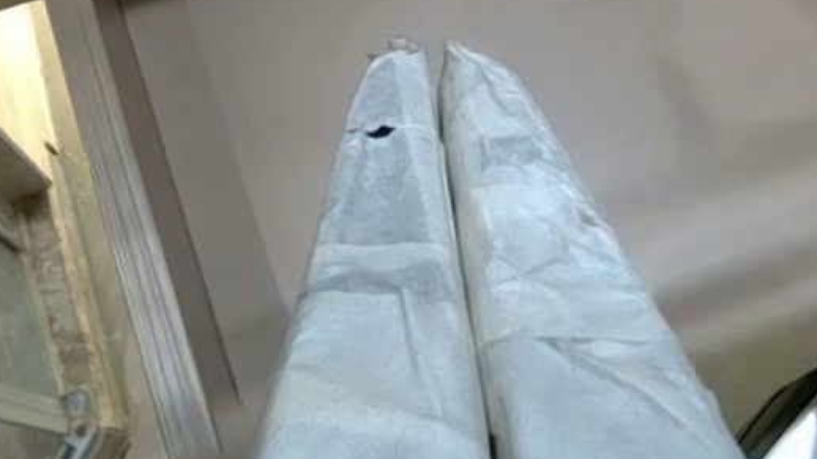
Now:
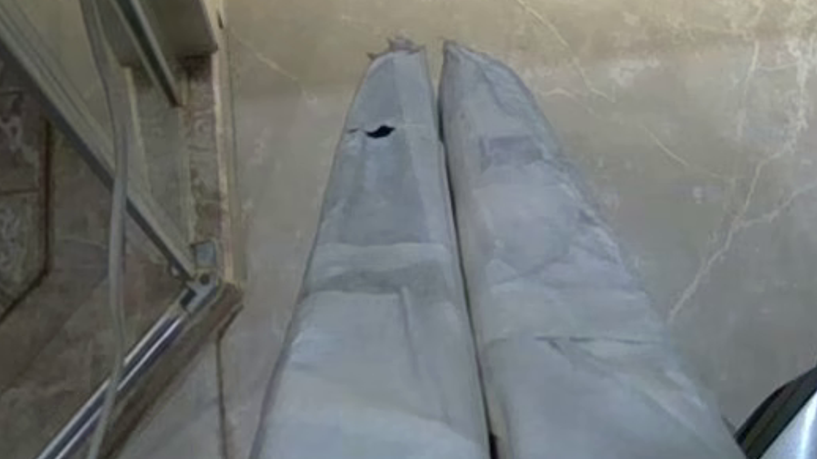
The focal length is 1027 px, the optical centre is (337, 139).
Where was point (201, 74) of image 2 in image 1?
[40, 213]
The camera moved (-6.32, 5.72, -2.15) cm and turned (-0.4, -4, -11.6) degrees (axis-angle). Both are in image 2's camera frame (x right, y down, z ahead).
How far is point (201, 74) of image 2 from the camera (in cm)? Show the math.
Match in image 1: (40, 213)
Lens distortion: small
Without the rotation = (40, 213) rotated by (0.4, 4, 11.6) degrees = (108, 152)
Disparity in x = 108 - 201 = -93 px
Pixels from centre = 108 - 337 = -229 px
Depth = (focal length * move right - pixels from centre * move ahead) / disparity = (1027 * (-6.32) - (-229) * (-2.15)) / (-93) = (-6490.64 - 492.35) / (-93) = -6982.99 / (-93) = 75.1 cm
